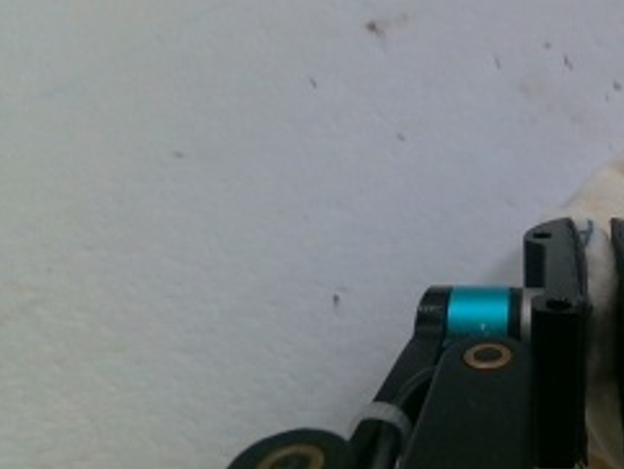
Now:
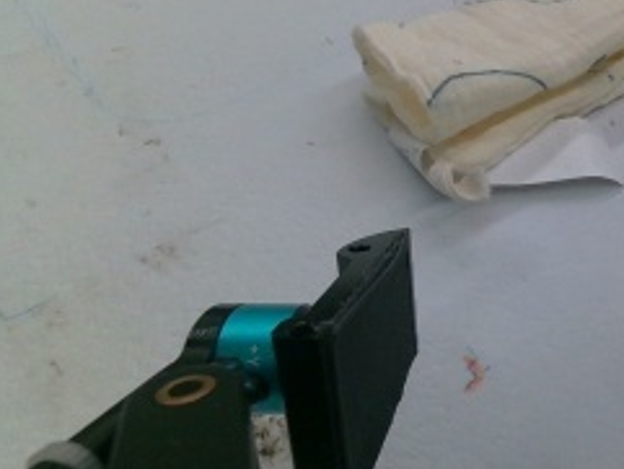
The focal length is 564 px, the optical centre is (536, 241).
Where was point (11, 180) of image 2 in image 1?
out of view
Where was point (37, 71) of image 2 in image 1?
out of view
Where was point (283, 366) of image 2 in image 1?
on the gripper
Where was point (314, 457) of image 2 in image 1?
on the gripper
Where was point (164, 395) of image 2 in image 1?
on the gripper
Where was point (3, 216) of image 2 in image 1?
out of view
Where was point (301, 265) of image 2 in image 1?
[178, 365]
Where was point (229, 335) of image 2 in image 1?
on the gripper
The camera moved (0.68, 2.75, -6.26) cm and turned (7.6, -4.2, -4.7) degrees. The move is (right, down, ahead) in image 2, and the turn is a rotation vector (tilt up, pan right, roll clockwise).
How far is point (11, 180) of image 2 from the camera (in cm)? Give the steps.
Match in image 1: out of view, so can't triangulate
Depth by eye: about 19.2 cm
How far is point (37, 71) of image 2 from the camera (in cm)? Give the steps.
Match in image 1: out of view, so can't triangulate
Depth by eye: about 22.7 cm
